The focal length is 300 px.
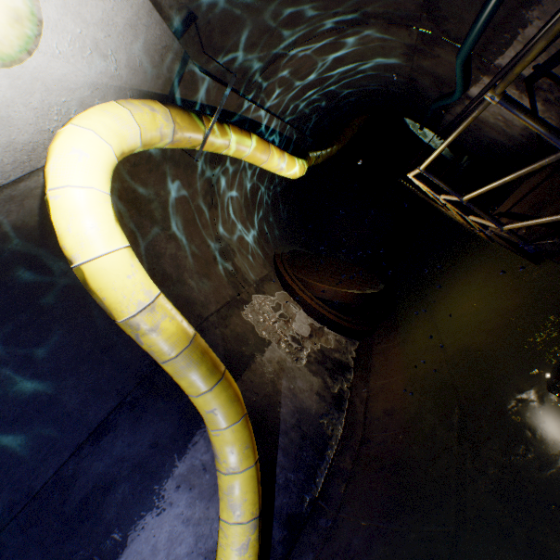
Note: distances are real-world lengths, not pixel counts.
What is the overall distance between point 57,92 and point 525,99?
496cm

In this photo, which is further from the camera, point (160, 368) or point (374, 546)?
point (160, 368)

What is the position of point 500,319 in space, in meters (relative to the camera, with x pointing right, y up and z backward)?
(3.05, -0.55, -4.03)

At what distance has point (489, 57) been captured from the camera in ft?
10.9

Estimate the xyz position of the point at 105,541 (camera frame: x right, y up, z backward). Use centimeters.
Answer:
(-179, -269, -304)

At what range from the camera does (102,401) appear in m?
3.33

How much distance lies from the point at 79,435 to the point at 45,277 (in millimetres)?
1709

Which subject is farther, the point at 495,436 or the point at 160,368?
the point at 160,368

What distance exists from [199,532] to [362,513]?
1.78 m

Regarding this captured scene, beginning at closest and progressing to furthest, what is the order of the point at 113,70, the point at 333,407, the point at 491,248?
the point at 113,70 → the point at 333,407 → the point at 491,248

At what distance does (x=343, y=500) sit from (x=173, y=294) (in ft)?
10.9

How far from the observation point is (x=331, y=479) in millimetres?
3621

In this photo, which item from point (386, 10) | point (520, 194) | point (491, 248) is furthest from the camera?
point (491, 248)

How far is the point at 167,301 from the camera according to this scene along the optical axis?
2.54 m

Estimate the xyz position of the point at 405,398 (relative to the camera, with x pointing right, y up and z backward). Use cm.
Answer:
(187, -176, -434)

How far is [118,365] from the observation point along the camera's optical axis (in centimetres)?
346

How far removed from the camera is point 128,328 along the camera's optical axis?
93.8 inches

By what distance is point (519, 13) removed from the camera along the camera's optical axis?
2.50 m

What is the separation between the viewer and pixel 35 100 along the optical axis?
7.26 feet

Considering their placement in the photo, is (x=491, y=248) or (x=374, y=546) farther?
(x=491, y=248)

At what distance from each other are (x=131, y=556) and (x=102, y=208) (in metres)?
3.48

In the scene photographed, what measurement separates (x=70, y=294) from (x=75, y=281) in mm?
144

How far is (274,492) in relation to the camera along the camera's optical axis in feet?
11.3
